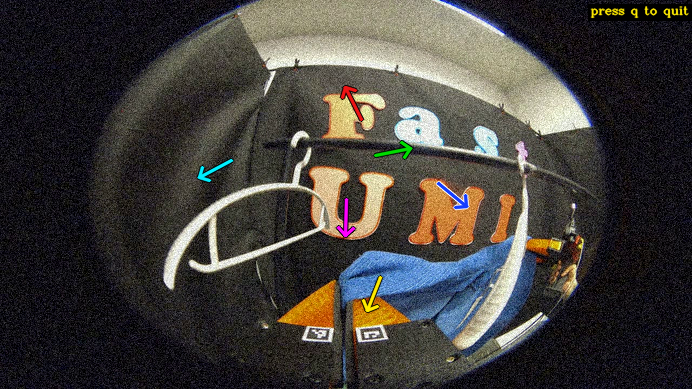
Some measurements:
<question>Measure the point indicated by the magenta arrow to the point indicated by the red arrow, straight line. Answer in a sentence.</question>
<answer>The segment joining the point indicated by the magenta arrow and the point indicated by the red arrow has a length of 75.0 cm.</answer>
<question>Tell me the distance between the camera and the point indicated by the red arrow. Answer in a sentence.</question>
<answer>The point indicated by the red arrow lies at roughly 64.9 cm from the camera.</answer>
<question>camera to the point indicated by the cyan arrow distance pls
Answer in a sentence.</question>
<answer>The point indicated by the cyan arrow sits 40.2 cm from the camera.</answer>
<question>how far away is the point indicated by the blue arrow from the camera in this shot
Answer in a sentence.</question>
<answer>Looking through the camera, the point indicated by the blue arrow is about 65.1 cm away.</answer>
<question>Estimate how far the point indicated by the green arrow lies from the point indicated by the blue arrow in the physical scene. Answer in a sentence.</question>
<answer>The point indicated by the green arrow lies at a distance from the point indicated by the blue arrow of about 65.6 cm.</answer>
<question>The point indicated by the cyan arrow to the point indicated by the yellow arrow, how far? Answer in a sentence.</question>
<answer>The estimated distance from the point indicated by the yellow arrow to the point indicated by the cyan arrow is 59.6 cm.</answer>
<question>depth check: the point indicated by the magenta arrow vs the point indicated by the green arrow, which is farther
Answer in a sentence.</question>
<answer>Depth comparison of the point indicated by the magenta arrow and the point indicated by the green arrow: the farther is the point indicated by the magenta arrow.</answer>
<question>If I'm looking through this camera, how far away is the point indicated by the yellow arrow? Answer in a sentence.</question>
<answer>Looking through the camera, the point indicated by the yellow arrow is about 8.5 cm away.</answer>
